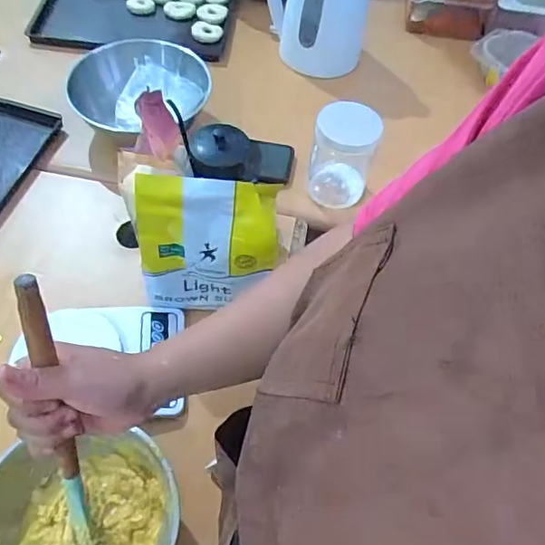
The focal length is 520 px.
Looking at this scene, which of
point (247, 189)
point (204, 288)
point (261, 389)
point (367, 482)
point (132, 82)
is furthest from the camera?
point (132, 82)

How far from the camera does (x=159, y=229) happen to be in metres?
0.56

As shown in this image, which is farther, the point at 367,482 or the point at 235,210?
the point at 235,210

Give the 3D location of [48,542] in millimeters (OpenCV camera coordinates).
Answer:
(-218, 262, 499)

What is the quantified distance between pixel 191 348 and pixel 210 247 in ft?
0.68

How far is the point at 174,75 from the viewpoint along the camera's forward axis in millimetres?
845

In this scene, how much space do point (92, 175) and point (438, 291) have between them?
27.70 inches

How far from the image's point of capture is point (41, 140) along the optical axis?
0.83m

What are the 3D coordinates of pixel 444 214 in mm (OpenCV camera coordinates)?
(75, -25, 229)

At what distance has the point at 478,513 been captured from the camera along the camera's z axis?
179mm

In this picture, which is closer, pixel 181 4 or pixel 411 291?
pixel 411 291

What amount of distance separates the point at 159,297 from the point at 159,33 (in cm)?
61.7

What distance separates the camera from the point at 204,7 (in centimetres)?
102.6

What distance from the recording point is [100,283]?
2.469 feet

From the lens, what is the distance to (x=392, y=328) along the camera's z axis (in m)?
0.22

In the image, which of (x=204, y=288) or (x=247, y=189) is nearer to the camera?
(x=247, y=189)

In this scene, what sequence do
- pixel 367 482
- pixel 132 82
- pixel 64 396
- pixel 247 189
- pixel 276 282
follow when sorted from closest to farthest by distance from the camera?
pixel 367 482, pixel 64 396, pixel 276 282, pixel 247 189, pixel 132 82

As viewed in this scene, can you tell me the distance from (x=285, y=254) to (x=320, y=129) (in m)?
0.18

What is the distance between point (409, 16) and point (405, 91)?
0.802ft

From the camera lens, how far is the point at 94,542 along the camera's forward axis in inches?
17.21

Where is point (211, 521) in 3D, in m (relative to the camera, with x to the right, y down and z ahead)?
(-0.066, 0.270, 0.562)

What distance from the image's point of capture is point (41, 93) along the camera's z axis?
3.345ft
